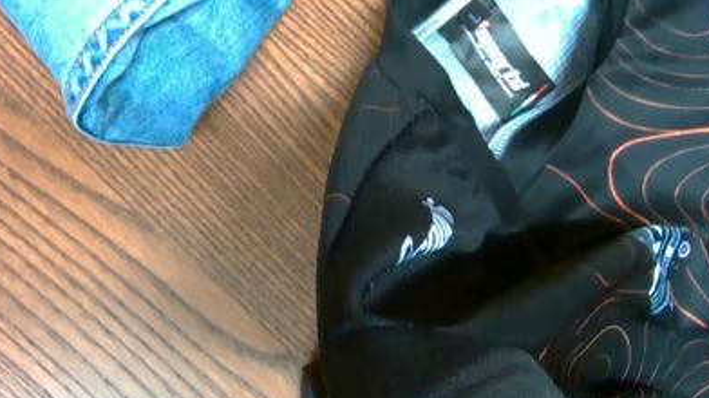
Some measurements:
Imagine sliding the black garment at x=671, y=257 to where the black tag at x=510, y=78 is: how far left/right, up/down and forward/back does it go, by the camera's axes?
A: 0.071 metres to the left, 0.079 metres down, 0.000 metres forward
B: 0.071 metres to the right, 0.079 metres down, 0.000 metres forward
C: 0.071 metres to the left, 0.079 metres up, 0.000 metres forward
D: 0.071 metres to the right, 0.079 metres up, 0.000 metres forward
C
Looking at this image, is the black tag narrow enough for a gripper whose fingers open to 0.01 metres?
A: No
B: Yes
A
